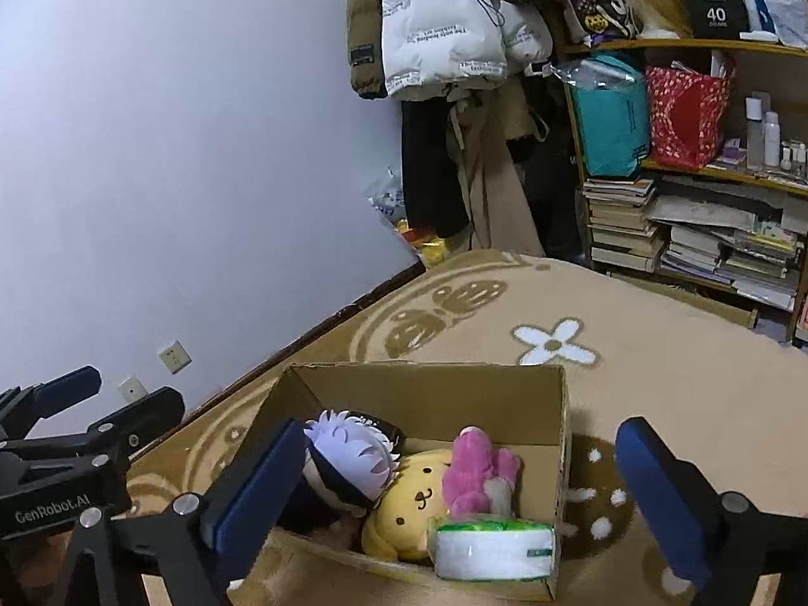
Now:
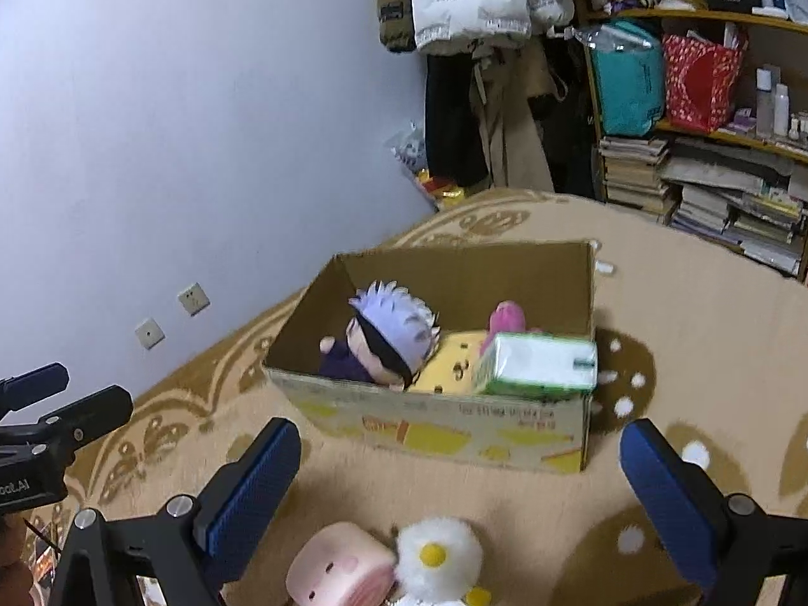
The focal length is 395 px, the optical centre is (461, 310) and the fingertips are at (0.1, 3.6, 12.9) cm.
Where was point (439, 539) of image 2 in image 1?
out of view
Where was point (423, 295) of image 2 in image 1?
[382, 415]
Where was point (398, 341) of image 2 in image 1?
[354, 475]
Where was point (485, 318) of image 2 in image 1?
[450, 438]
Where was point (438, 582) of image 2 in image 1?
out of view
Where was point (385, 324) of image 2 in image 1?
[338, 457]
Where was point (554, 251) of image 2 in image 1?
[521, 374]
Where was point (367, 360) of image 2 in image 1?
[323, 494]
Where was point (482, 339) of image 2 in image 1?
[447, 464]
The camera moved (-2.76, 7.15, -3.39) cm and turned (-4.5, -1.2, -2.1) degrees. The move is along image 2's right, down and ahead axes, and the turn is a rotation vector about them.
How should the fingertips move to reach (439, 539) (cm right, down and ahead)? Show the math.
Same point in image 1: out of view, so can't triangulate
Estimated depth: about 22.0 cm
Right of the camera: about -1.4 cm
Down from the camera: about 14.6 cm
From the fingertips = (right, down, depth) - fingertips = (-1.4, 14.6, 22.0) - (0.1, 3.6, 12.9) = (-1.5, 11.0, 9.1) cm
Between the fingers? no
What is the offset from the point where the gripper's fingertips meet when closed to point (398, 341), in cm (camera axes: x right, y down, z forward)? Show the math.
Same point in image 1: (354, 475)
Lens distortion: too large to triangulate
Estimated depth: about 30.4 cm
Right of the camera = (x - centre x) * depth / focal length = (398 - 461) * 30.4 / 395 = -4.8 cm
Down from the camera = (y - centre y) * depth / focal length = (341 - 310) * 30.4 / 395 = 2.4 cm
From the fingertips = (right, down, depth) - fingertips = (-4.8, 2.4, 30.4) - (0.1, 3.6, 12.9) = (-4.9, -1.2, 17.5) cm
Between the fingers? no
